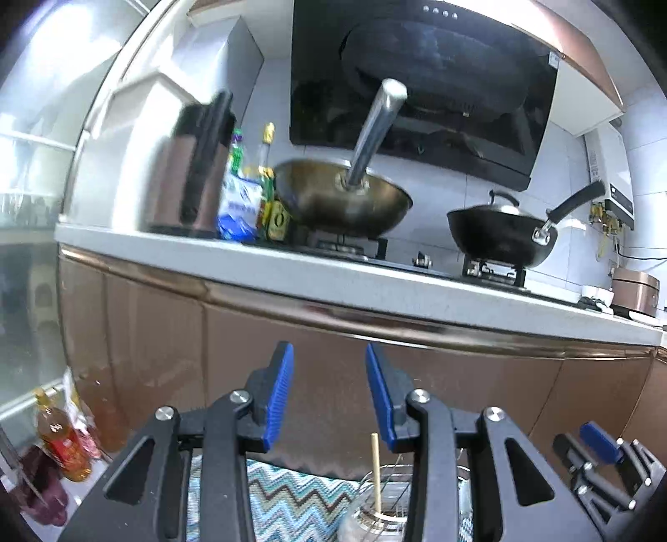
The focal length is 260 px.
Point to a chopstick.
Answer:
(376, 471)

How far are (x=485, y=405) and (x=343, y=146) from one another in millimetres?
844

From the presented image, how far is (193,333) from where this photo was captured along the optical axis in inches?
12.78

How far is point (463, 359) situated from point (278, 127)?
955 mm

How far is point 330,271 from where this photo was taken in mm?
287

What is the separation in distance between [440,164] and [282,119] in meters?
0.61

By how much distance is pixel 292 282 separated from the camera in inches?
11.55

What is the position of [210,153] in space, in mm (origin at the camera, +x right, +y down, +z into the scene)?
(-188, -200, 336)

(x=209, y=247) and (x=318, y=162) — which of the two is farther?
(x=318, y=162)

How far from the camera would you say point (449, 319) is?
278 millimetres

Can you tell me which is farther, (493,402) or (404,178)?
(404,178)

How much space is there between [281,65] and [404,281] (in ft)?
3.64

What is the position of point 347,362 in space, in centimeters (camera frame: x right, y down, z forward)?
(2.1, 10.1, 30.2)

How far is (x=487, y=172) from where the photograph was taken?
0.73 meters

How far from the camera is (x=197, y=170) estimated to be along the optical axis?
34.5 cm

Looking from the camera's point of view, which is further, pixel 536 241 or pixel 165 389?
pixel 536 241

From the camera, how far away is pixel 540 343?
10.66 inches

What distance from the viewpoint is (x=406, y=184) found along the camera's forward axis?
81.5 centimetres
